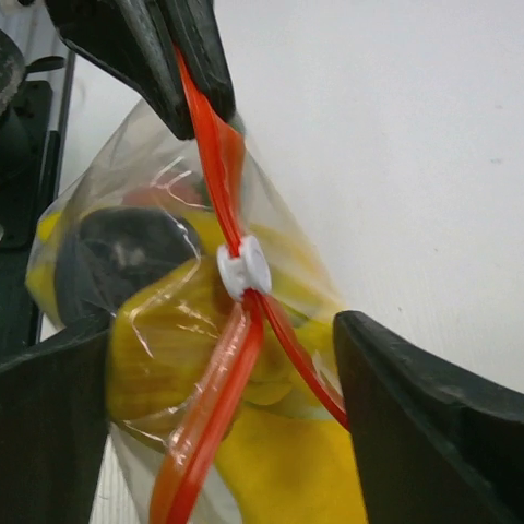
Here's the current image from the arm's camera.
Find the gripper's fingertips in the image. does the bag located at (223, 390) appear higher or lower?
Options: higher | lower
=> lower
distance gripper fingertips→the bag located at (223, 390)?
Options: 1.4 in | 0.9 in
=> 1.4 in
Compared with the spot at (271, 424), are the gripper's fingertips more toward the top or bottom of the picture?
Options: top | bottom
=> top
